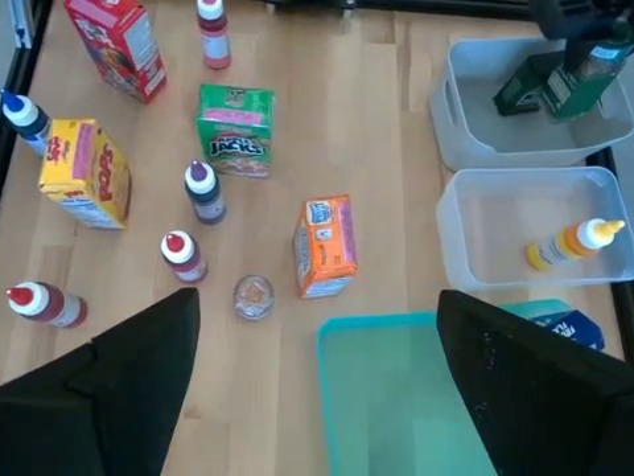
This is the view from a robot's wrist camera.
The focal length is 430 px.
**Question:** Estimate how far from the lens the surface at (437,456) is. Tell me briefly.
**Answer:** About 0.44 meters.

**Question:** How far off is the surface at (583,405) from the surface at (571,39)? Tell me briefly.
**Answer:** That's roughly 0.41 meters.

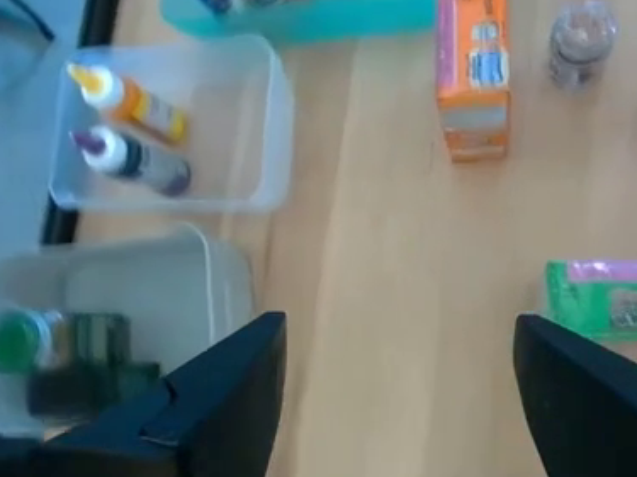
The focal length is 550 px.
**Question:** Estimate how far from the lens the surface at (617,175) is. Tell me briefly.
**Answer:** About 0.38 meters.

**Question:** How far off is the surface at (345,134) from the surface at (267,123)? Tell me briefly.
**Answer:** That's roughly 0.08 meters.

